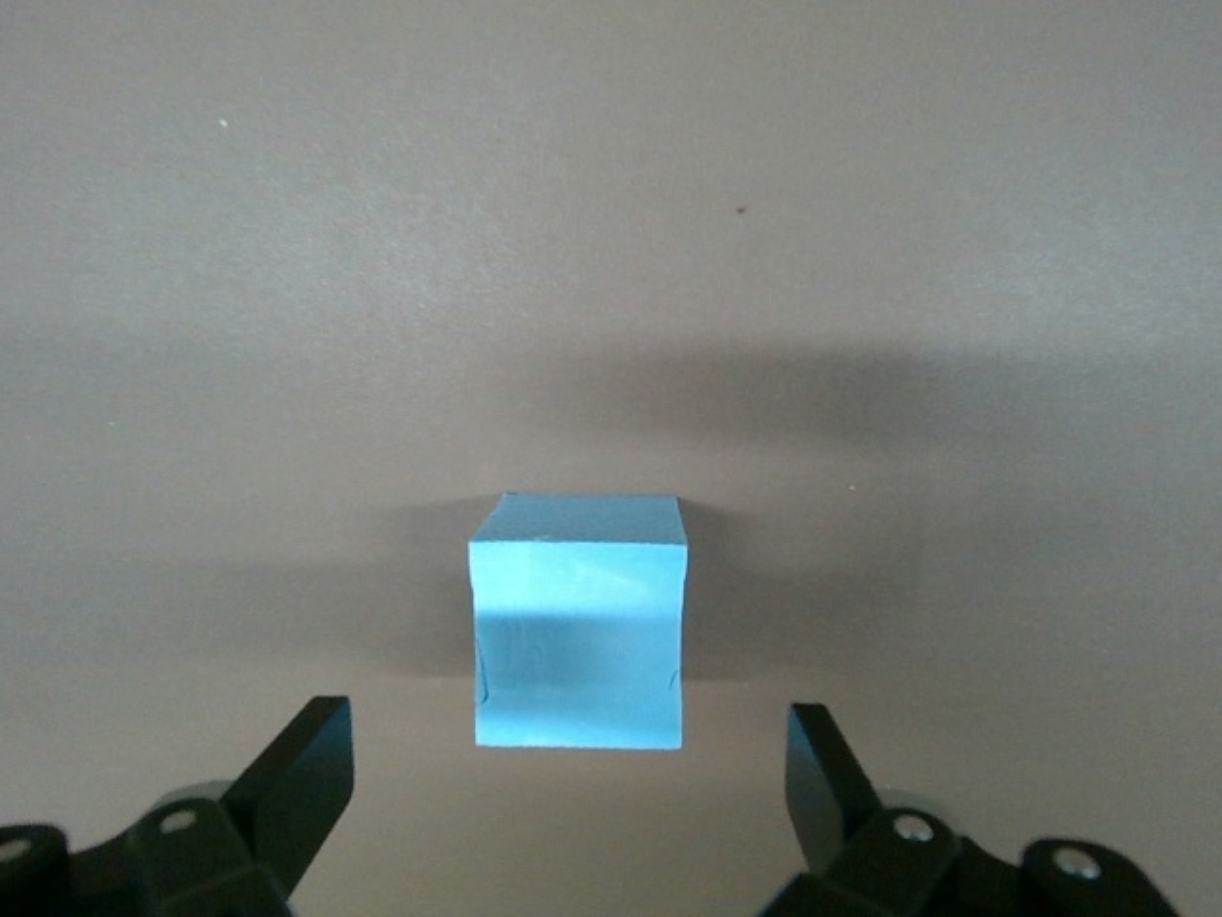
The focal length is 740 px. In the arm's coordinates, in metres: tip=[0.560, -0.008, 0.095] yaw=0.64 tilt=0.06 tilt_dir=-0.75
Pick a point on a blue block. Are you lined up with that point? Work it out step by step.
Blue block: pixel (575, 574)
Going straight down, the gripper lands at: (578, 667)
Gap right in the picture: about 0.000 m
Gap up in the picture: about 0.028 m
Picture right, in the arm's axes = (cos(yaw), sin(yaw)) = (cos(0.64), sin(0.64)) = (0.802, 0.597)
Picture up, in the arm's axes = (-sin(yaw), cos(yaw)) = (-0.597, 0.802)
Move = gap right * picture right + gap up * picture up = 0.000 * (0.802, 0.597) + 0.028 * (-0.597, 0.802) = (-0.017, 0.022) m
Goal = tip + move = (0.560, -0.008) + (-0.017, 0.022) = (0.543, 0.014) m
Length of the move = sqrt((-0.017)^2 + 0.022^2) = 0.028 m
Lined up (within 0.02 m)? 0.028 >= 0.02, so no
